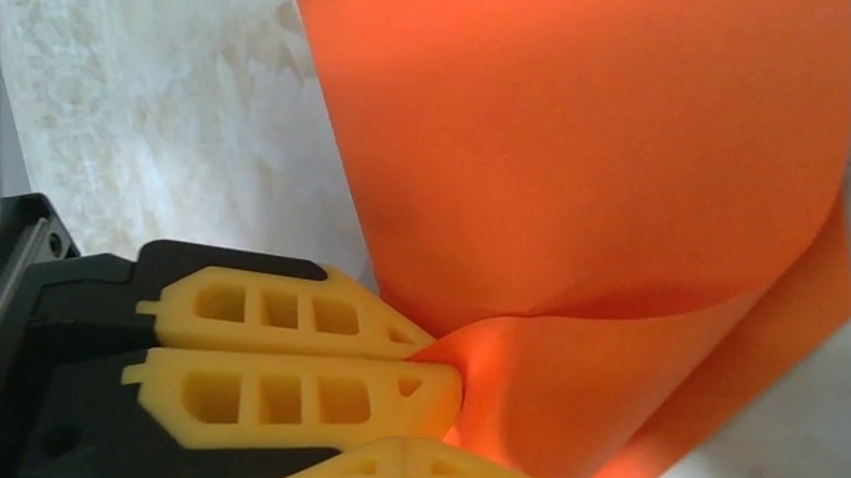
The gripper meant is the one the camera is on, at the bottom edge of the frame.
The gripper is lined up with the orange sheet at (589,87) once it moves 2.8 cm right and 5.6 cm up.
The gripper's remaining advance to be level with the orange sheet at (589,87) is 2.3 cm.
